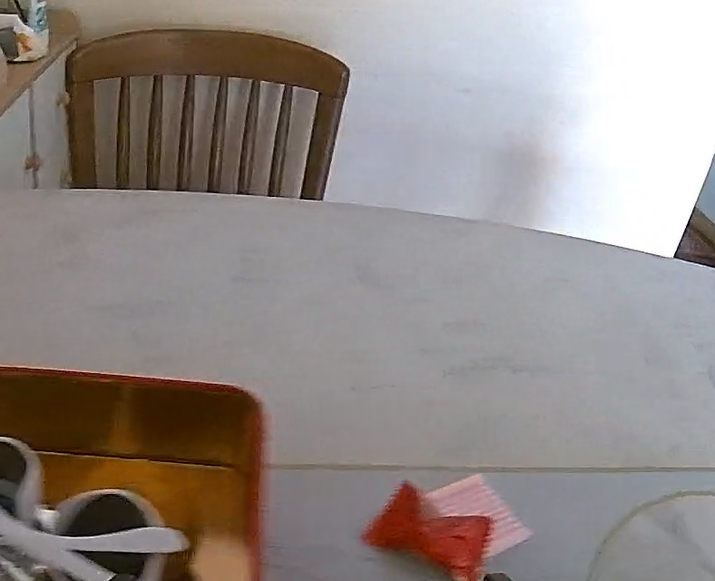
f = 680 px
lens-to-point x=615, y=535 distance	0.34m
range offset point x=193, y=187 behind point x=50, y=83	0.28m
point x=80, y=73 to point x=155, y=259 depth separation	0.50m
